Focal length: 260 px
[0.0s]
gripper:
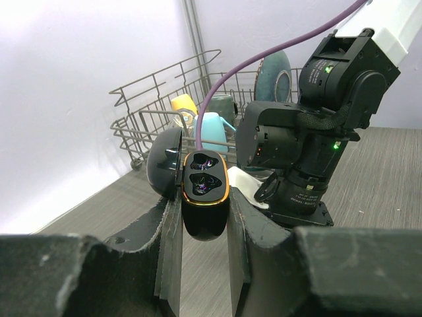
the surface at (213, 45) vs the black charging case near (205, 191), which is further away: surface at (213, 45)
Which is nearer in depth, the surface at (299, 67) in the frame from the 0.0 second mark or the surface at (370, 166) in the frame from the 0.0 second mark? surface at (370, 166) in the frame from the 0.0 second mark
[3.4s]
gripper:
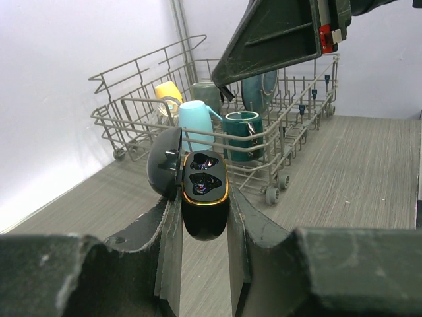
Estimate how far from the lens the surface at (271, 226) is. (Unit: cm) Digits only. 8.7
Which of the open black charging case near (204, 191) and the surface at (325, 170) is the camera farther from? surface at (325, 170)
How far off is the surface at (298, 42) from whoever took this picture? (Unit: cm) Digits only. 19.4
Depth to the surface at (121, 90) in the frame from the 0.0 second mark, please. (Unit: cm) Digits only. 75.0
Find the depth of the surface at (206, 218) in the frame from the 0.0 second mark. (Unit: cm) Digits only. 11.7
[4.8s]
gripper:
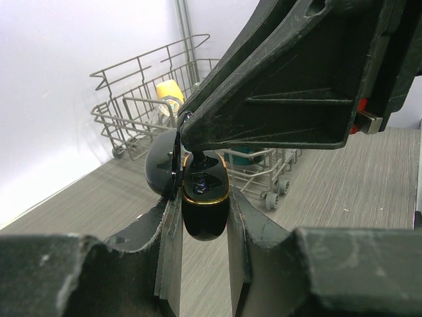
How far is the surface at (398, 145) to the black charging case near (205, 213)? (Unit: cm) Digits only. 64.8
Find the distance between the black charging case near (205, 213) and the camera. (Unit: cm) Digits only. 11.4
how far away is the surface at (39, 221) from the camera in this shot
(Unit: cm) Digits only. 55.1
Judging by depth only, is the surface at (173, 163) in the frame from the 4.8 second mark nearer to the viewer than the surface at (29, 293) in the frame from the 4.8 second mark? no
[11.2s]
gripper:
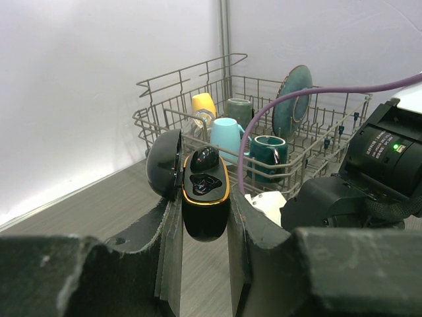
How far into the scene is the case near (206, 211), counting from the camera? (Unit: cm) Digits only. 11.5
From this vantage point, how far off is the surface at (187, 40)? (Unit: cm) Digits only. 84.7
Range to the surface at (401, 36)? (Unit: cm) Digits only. 62.4
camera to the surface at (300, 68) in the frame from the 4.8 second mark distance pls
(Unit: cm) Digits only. 11.3
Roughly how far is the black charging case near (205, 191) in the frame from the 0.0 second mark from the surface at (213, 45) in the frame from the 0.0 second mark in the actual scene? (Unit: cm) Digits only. 91.4
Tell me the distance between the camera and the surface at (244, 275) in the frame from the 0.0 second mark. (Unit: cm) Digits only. 6.9
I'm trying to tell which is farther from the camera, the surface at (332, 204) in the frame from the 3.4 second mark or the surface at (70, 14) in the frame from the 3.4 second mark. surface at (70, 14) in the frame from the 3.4 second mark
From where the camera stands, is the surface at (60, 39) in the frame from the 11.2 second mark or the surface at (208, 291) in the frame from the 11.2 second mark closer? surface at (208, 291) in the frame from the 11.2 second mark
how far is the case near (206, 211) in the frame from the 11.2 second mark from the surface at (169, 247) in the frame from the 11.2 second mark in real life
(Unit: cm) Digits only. 3.5
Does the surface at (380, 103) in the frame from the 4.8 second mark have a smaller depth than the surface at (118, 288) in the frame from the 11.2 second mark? no
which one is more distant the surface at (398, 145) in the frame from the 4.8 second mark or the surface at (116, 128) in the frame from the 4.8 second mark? surface at (116, 128) in the frame from the 4.8 second mark
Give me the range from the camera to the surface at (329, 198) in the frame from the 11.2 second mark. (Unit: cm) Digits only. 21.8
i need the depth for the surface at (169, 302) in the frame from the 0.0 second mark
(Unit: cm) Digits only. 8.6
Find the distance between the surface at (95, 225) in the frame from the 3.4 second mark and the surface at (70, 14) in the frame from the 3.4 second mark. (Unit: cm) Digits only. 50.8
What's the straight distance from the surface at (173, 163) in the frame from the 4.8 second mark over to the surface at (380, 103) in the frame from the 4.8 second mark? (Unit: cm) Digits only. 10.1
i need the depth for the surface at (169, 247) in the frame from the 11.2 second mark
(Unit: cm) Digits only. 8.3
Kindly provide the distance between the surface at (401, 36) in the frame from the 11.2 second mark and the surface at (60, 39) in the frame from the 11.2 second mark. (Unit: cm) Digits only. 81.2
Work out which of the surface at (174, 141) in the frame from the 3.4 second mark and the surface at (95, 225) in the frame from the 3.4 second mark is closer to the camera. surface at (174, 141) in the frame from the 3.4 second mark
